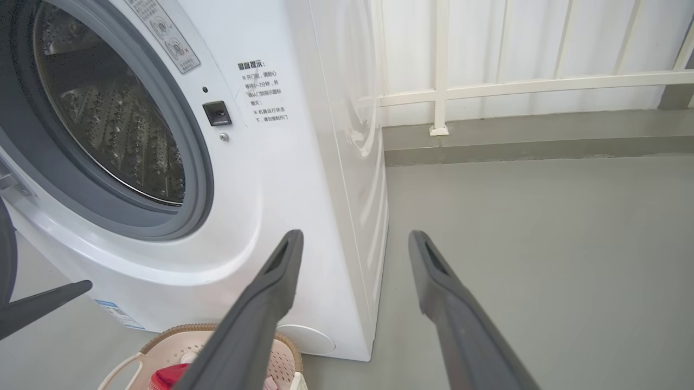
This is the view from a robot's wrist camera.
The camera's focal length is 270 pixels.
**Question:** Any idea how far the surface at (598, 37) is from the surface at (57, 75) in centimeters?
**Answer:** I get 136.3 centimeters.

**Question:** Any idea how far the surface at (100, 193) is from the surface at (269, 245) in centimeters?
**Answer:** I get 31.8 centimeters.

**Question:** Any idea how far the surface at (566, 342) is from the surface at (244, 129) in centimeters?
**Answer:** I get 58.2 centimeters.

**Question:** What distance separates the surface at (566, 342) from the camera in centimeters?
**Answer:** I'd say 42.1 centimeters.

